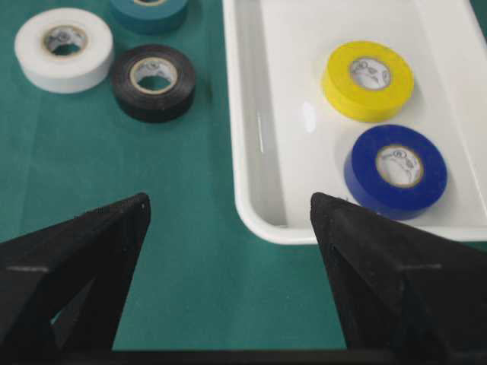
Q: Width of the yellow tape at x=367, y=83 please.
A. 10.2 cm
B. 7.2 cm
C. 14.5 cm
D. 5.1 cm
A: B
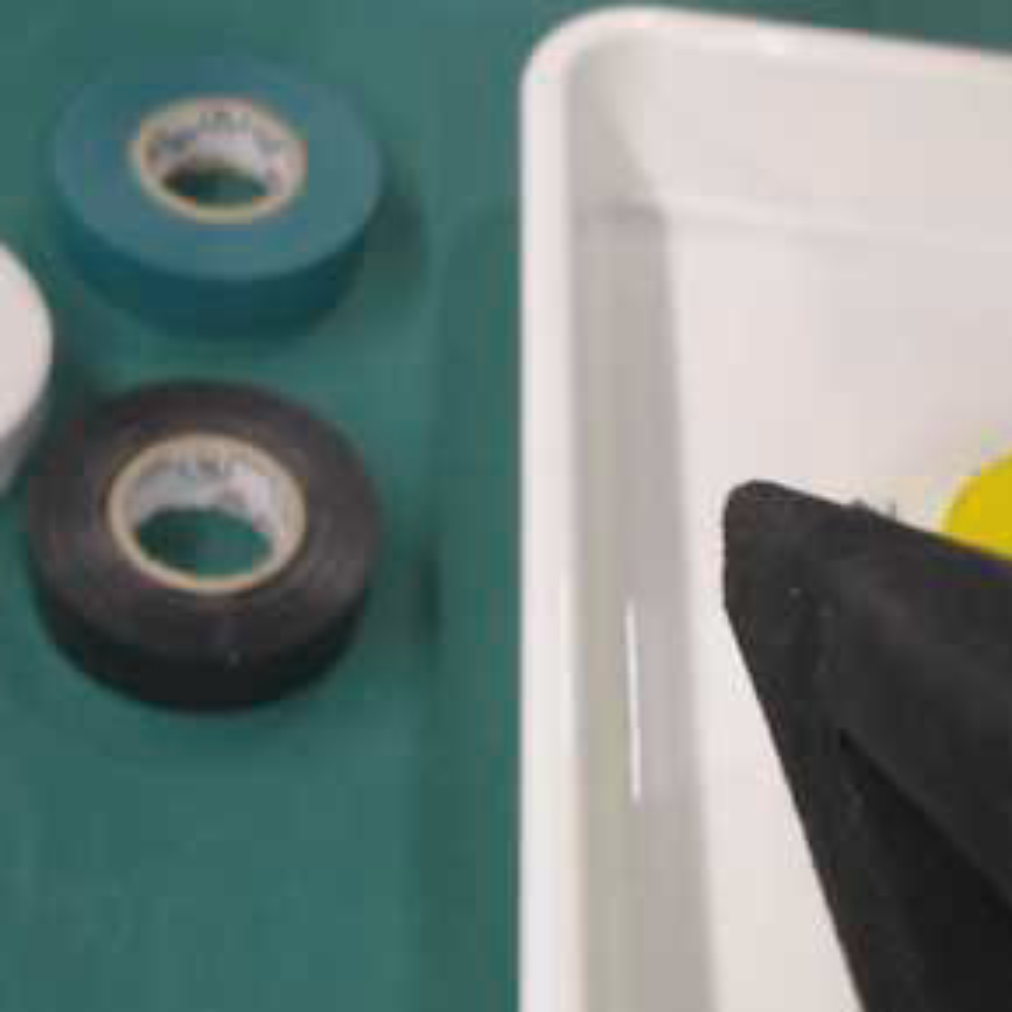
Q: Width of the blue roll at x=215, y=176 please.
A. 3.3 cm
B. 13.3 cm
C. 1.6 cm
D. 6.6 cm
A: D
